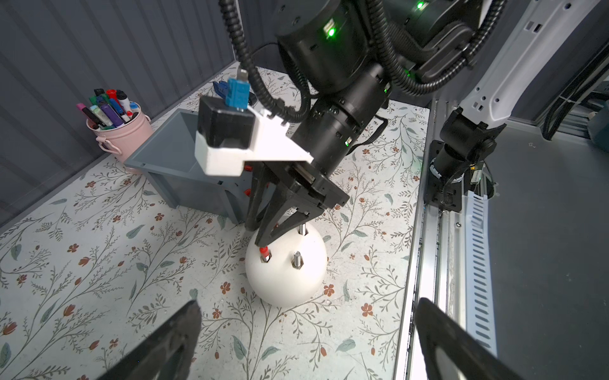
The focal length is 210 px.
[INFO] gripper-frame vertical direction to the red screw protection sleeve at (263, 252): down
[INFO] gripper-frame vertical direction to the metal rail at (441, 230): down
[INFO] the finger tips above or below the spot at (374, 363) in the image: above
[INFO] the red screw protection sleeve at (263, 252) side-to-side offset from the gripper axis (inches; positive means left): 1.9
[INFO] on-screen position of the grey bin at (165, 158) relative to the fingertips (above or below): above
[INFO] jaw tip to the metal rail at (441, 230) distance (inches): 16.8
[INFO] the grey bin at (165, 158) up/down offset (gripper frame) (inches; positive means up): -1.9
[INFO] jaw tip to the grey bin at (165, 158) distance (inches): 17.1
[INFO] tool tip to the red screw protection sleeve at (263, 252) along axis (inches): 5.1
